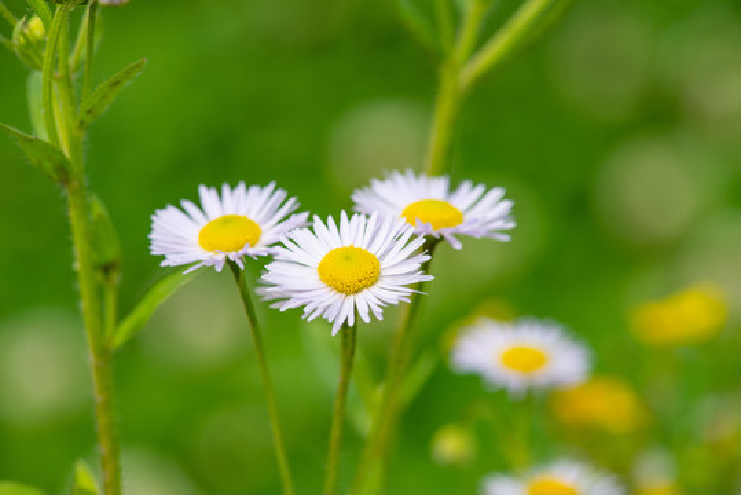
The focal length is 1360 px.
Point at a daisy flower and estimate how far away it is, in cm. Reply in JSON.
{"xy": [345, 268], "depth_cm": 15.6}
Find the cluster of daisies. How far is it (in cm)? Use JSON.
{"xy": [329, 245], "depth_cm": 16.0}
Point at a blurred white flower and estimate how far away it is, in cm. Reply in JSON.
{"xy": [439, 206], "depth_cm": 16.4}
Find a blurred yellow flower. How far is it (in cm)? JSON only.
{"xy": [682, 316], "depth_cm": 28.5}
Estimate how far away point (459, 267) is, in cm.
38.6
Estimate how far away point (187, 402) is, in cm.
34.9
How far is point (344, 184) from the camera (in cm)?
40.2
